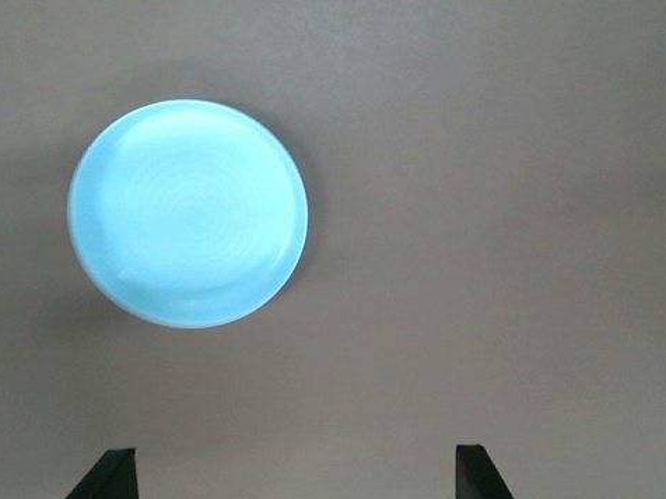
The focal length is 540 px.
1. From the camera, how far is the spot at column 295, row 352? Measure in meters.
Approx. 0.493 meters.
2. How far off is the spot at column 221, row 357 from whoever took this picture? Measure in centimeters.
Approx. 48.4 centimeters.
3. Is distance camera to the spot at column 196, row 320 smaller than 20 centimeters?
No.
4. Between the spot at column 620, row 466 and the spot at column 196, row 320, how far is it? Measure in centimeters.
Approx. 49.0 centimeters.
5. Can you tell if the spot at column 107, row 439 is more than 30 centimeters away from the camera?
Yes.
